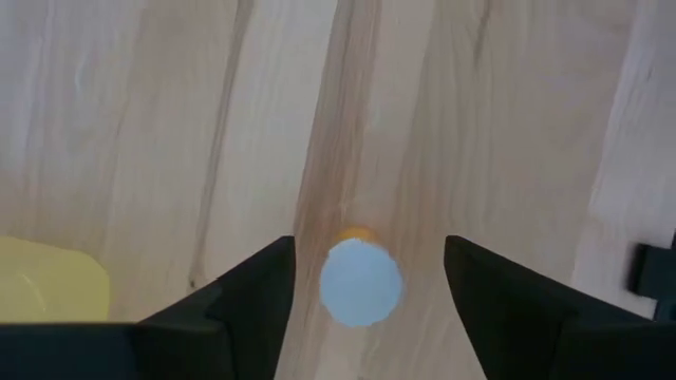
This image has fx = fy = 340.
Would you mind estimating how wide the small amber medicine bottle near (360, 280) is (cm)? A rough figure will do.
Around 3 cm across.

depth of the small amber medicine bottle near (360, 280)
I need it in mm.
Close to 108 mm.

